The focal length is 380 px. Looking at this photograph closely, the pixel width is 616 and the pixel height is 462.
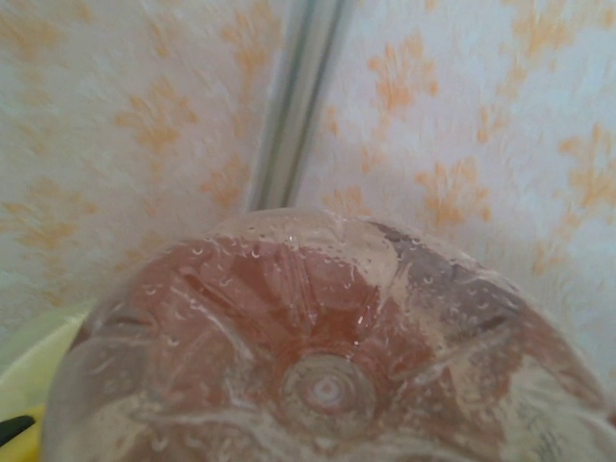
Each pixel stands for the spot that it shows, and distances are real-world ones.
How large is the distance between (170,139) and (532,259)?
259mm

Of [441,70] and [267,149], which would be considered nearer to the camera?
[441,70]

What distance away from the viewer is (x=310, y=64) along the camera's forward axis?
0.292 metres

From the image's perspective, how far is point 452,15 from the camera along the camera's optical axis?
239mm

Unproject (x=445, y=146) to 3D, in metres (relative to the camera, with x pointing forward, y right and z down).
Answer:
(0.264, 0.099, -0.059)

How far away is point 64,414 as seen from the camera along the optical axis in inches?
2.66

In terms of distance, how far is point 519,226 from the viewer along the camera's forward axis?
0.245 meters

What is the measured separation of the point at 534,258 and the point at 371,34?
0.194m

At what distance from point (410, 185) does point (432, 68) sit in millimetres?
82

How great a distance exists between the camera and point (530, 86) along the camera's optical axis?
221 mm

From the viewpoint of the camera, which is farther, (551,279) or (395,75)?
(395,75)

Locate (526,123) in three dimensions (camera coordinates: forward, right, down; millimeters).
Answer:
(228, 135, -66)

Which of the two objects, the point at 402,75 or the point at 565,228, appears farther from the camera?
the point at 402,75

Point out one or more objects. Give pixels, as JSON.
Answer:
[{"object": "clear bottle", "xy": [327, 366]}]

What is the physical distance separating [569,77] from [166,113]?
24.6cm

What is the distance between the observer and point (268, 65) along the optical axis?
295mm

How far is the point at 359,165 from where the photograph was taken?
1.033 feet

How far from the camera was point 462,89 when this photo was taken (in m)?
0.246
